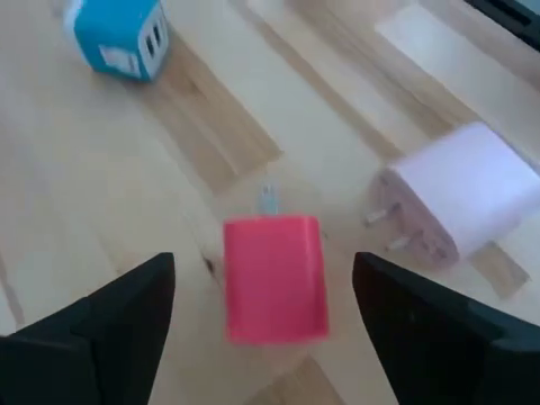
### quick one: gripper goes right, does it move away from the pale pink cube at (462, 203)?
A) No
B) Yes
A)

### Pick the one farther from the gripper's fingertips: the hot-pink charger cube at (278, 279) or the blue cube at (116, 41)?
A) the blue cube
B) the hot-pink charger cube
A)

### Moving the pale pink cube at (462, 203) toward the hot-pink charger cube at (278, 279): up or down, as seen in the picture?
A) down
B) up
A)

